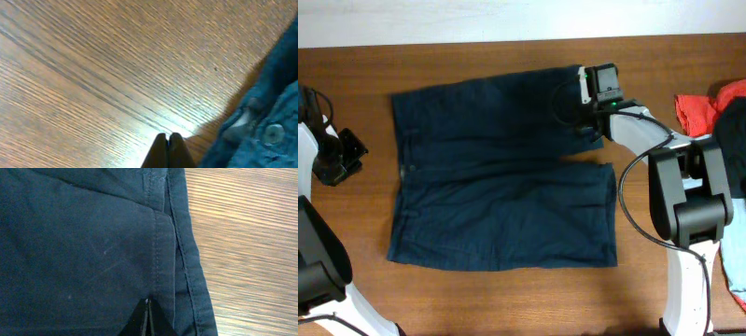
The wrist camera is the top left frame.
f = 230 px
The width of the waistband button at (271,134) is 1.8 centimeters.
The camera sees the waistband button at (271,134) at a depth of 18.6 centimeters.
